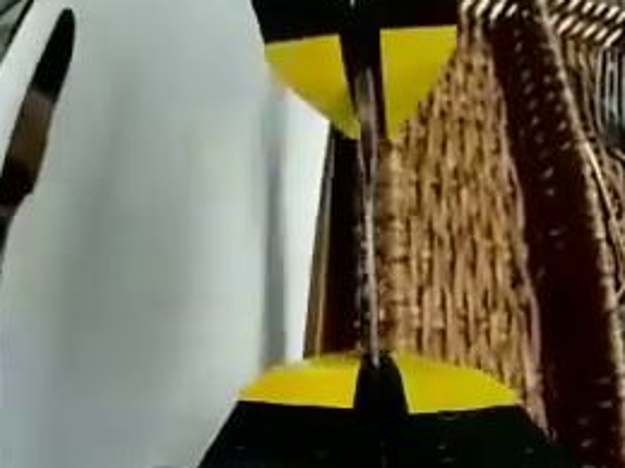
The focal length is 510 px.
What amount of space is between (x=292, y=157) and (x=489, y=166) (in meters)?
0.095

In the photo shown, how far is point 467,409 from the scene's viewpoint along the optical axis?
8.5cm

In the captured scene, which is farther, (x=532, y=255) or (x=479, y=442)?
(x=532, y=255)

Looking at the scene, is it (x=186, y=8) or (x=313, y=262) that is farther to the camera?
(x=186, y=8)

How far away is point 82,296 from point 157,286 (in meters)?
0.031

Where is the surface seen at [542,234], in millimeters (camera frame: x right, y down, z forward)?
(103, 2, 215)

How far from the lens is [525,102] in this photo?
0.232m

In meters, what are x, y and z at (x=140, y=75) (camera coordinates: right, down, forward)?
(-0.084, -0.073, 0.228)

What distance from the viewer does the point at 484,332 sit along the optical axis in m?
0.204

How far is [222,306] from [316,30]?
117mm

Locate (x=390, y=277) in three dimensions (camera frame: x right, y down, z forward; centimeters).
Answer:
(2.4, 1.4, 15.8)

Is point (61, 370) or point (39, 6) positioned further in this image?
point (39, 6)

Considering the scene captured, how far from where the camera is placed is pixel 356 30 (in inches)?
4.62

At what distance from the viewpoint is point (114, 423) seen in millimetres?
168

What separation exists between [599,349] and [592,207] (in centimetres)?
6.0

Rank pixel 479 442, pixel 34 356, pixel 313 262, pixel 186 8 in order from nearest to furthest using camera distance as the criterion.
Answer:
pixel 479 442 → pixel 34 356 → pixel 313 262 → pixel 186 8

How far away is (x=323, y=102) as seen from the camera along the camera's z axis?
5.09 inches

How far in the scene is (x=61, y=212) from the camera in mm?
195

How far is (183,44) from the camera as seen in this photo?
240mm

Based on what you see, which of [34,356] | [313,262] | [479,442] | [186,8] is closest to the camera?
[479,442]

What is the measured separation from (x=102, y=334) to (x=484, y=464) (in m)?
0.152

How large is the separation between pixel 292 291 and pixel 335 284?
0.018 m

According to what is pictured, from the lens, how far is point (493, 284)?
212 mm
